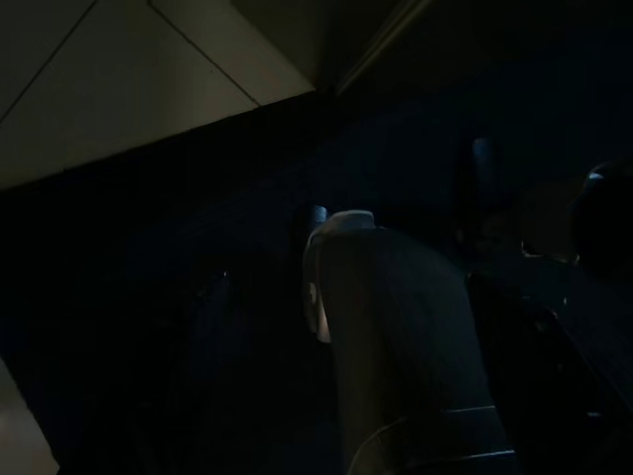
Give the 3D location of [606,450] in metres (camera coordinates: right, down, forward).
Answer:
(0.048, 0.035, 0.065)

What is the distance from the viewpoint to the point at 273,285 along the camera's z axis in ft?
2.062

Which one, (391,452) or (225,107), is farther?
(225,107)

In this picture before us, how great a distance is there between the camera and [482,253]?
61.1 centimetres

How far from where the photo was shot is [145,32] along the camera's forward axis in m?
0.583

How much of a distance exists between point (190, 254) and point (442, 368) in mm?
550

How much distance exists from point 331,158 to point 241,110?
15.6 cm

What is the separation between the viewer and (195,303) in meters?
0.090

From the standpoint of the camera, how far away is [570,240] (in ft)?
1.178

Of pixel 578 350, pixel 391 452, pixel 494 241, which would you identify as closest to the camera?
pixel 578 350

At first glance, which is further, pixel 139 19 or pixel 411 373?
pixel 139 19

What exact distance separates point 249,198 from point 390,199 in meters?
0.220

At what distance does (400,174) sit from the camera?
2.045ft

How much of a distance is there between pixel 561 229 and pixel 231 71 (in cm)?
49.0

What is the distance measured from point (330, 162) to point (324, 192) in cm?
4.7

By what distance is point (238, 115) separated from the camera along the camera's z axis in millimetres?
603

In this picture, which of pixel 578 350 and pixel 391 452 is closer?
pixel 578 350

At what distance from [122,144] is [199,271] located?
226 millimetres

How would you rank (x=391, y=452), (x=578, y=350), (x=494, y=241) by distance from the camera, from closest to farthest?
(x=578, y=350) < (x=391, y=452) < (x=494, y=241)

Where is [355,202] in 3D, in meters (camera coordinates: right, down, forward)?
(0.061, -0.057, 0.621)

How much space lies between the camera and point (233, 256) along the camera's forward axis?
62.1 cm

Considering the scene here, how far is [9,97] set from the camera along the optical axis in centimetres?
58.8

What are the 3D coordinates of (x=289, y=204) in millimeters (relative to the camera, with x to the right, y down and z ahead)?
(-43, -54, 615)
